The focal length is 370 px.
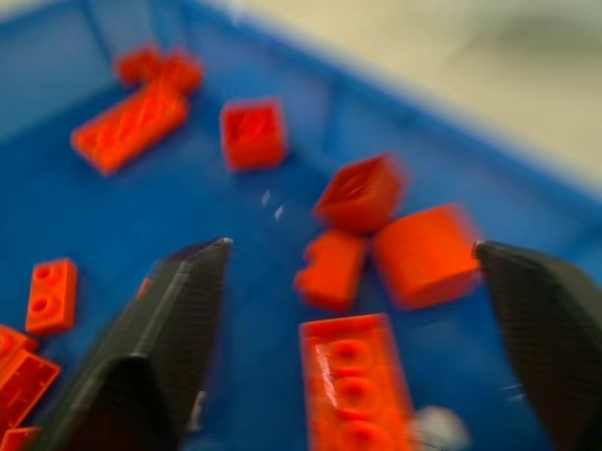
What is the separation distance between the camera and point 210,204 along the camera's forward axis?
203 millimetres

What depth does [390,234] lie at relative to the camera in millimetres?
169

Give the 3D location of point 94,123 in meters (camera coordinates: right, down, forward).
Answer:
(-0.123, -0.062, 0.225)

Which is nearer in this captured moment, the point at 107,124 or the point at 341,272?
the point at 341,272

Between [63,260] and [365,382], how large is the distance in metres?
0.156

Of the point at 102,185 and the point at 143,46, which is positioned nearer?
the point at 102,185

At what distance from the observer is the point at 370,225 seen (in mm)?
177

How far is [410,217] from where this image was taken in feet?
0.555

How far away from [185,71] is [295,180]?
4.69 inches

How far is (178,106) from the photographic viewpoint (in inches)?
9.37

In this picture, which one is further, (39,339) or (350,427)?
(39,339)

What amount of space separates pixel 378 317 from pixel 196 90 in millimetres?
194

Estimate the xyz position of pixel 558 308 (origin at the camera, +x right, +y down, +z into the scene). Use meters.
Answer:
(0.048, 0.015, 0.068)

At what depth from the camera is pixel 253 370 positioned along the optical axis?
152 millimetres

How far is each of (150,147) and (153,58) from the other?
0.078 m

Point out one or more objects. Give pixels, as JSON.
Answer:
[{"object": "smooth blue bin", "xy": [55, 188]}]

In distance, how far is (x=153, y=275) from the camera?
0.072 metres

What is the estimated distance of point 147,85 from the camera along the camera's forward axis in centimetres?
25.4
